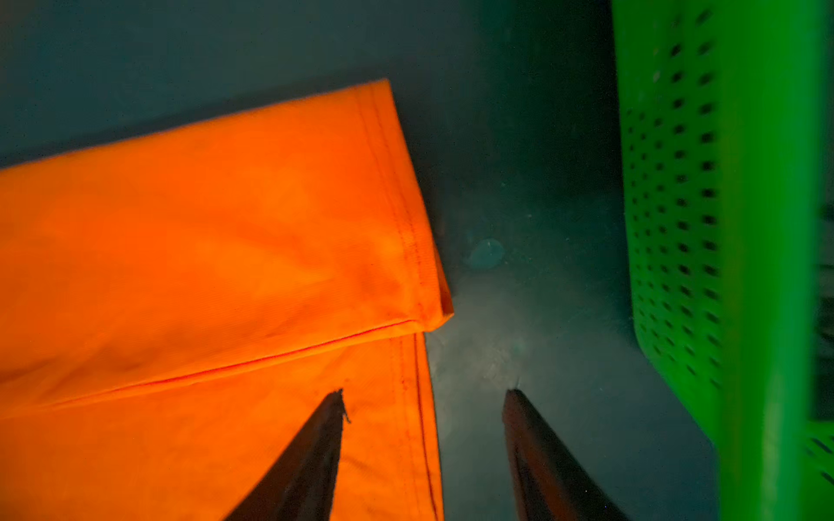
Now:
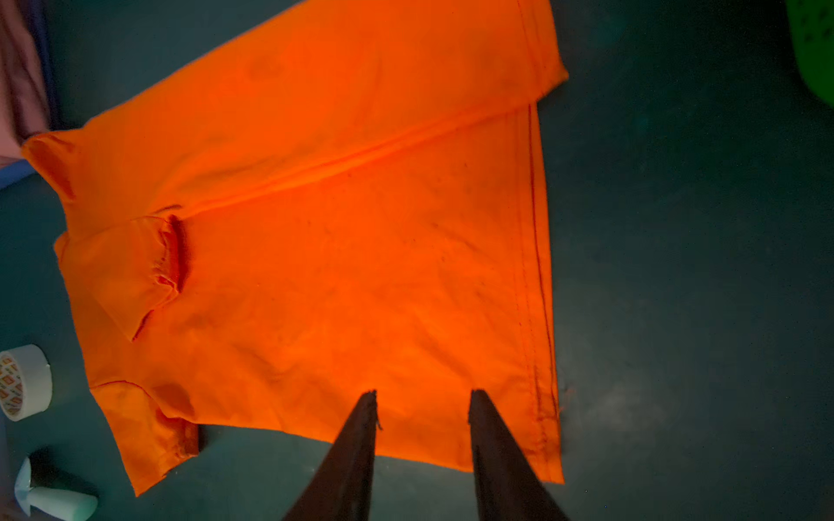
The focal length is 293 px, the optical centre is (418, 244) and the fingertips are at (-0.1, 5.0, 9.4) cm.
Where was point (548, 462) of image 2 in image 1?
out of view
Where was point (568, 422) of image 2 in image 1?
out of view
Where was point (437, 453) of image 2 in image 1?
out of view
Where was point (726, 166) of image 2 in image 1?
[584, 390]
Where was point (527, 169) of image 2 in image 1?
[414, 389]
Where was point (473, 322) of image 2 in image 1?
out of view
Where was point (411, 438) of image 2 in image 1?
out of view
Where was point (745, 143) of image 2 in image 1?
[599, 372]
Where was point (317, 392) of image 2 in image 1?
out of view
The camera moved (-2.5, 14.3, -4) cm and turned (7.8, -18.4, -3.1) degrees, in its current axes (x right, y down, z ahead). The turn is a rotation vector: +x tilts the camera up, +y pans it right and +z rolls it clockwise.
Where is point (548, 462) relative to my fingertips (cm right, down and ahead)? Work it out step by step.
In image 1: out of view, so can't triangulate
Estimated depth ~ 18.6 cm
Right of the camera ~ 8.3 cm
Down from the camera ~ 13.0 cm
Offset = (right, down, depth) - fingertips = (8.3, 13.0, 18.6) - (-0.1, 5.0, 9.4) = (8.4, 8.0, 9.2) cm
Would the fingertips close on that exact spot? no
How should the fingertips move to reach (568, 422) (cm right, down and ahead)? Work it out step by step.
In image 1: out of view, so can't triangulate
Estimated depth ~ 18.6 cm
Right of the camera ~ 9.5 cm
Down from the camera ~ 10.6 cm
Offset = (right, down, depth) - fingertips = (9.5, 10.6, 18.6) - (-0.1, 5.0, 9.4) = (9.6, 5.6, 9.2) cm
Would the fingertips close on that exact spot? no
